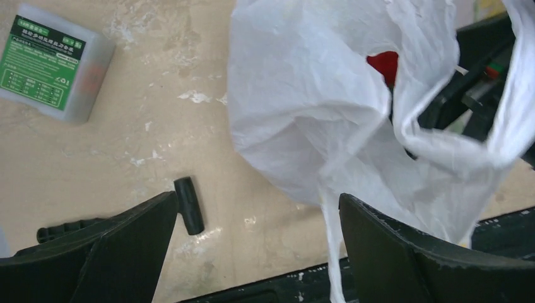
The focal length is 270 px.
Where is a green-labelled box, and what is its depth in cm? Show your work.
Location: (53, 60)
Endpoints: (36, 107), (69, 21)
Size in pixels = √((69 − 36)² + (107 − 21)²) = 92 px
Actual size ≈ 10.0 cm
Distance = focal length × actual size / size in pixels = 270 × 10.0 / 92 = 29.3 cm
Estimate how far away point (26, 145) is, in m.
0.337
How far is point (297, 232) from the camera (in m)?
0.366
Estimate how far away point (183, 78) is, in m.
0.339
